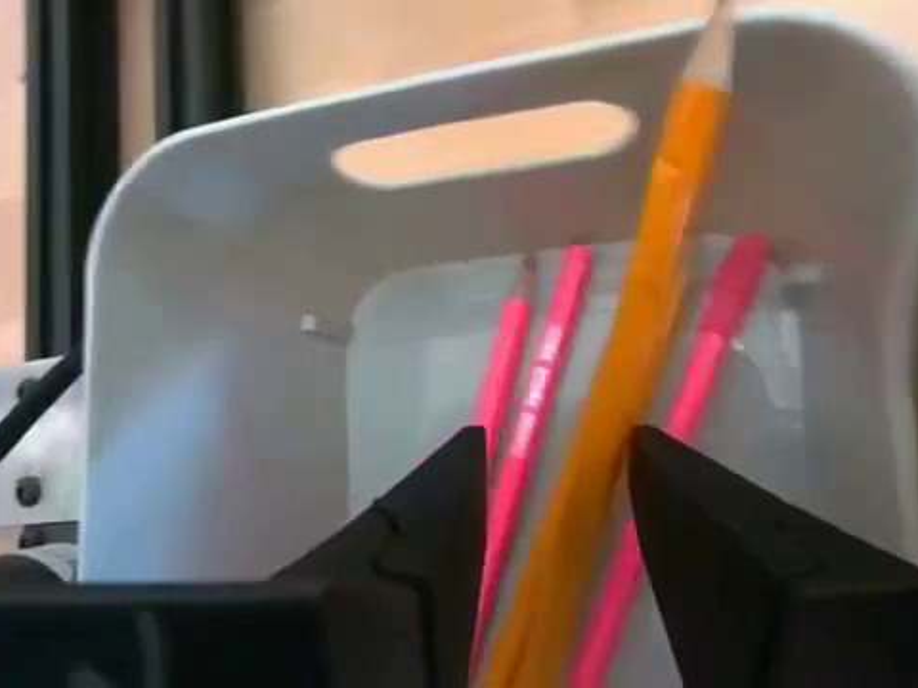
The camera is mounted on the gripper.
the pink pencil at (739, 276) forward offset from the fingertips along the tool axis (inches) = 1.9
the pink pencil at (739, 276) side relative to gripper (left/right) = right
